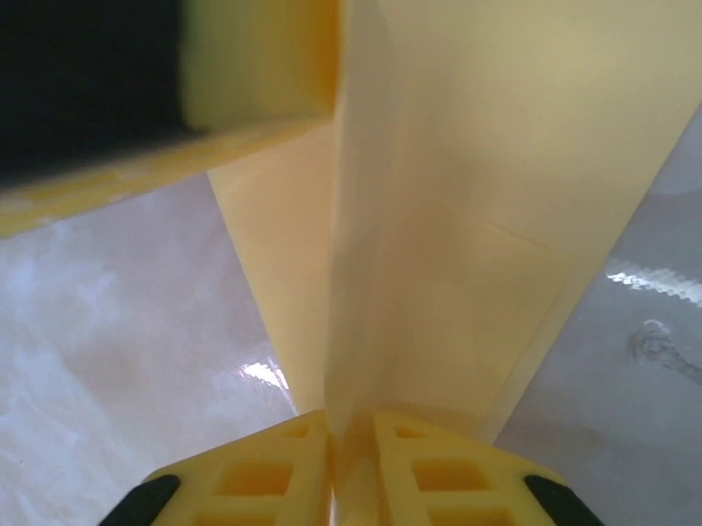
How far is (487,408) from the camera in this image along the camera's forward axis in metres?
0.088

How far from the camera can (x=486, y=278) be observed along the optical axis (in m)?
0.085

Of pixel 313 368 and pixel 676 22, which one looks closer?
pixel 676 22

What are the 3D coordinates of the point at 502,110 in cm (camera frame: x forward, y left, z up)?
(8.0, -2.8, 3.0)

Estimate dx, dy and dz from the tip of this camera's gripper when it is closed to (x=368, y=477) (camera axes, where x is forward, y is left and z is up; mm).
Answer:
(0, -3, -10)

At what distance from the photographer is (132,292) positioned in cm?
11.3

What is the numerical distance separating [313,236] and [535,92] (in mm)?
53

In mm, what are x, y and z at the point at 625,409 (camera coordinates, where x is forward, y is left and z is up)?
(79, -51, -26)

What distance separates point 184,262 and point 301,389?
0.042 metres

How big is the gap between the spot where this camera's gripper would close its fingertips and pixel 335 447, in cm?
0.8

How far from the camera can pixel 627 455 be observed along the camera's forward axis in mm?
79

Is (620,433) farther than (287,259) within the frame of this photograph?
No

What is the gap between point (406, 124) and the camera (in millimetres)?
87

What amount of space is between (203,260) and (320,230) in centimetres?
3.1

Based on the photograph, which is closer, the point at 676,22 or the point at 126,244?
the point at 676,22

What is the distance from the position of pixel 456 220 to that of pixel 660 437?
5.4 cm

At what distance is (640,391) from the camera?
7.8cm

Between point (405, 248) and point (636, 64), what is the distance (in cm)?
5.2

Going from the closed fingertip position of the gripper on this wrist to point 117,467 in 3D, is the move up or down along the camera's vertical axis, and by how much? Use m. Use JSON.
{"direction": "down", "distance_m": 0.021}

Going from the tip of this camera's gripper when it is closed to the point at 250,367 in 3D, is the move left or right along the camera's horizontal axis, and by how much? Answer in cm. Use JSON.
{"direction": "left", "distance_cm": 2.5}

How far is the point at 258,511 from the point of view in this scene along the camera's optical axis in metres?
0.057

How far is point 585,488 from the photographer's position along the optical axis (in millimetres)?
82

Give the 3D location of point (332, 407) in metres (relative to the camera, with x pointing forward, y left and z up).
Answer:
(0.102, 0.004, -0.033)

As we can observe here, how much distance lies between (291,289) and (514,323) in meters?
0.049

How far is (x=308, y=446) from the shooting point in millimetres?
73

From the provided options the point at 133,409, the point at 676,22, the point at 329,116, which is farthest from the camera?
the point at 133,409

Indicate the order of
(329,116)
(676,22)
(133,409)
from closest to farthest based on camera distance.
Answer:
(676,22) → (329,116) → (133,409)
